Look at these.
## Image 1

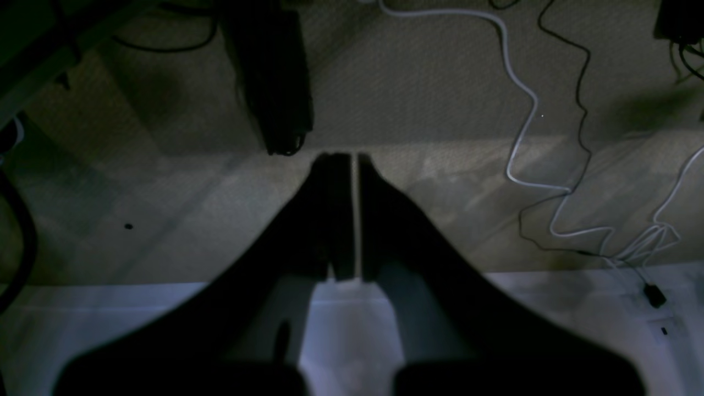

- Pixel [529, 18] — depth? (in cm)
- 52.3 cm
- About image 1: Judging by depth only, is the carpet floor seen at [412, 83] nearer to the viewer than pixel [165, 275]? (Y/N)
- Y
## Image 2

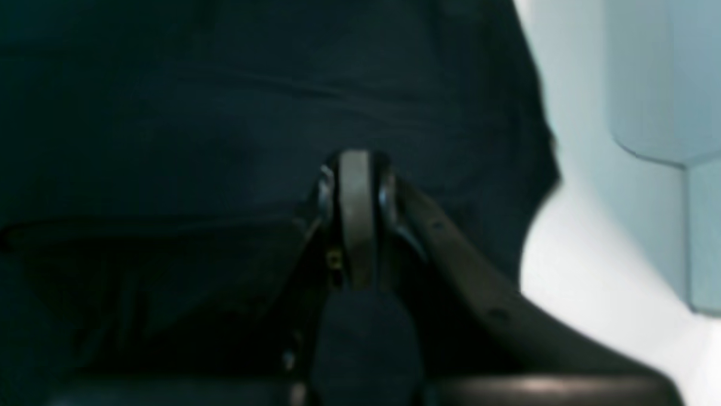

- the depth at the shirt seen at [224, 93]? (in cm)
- 21.5 cm
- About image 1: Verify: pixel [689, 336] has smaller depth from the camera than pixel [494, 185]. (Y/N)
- N
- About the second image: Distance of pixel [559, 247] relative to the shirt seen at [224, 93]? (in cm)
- 24.7 cm
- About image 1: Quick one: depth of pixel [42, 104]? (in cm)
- 61.9 cm
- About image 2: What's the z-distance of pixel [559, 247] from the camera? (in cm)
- 21.9 cm
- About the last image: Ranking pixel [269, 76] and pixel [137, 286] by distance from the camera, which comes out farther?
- pixel [269, 76]
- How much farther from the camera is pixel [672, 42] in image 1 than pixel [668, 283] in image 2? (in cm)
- 33.0 cm
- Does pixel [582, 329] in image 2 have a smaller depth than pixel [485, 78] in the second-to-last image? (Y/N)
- Y
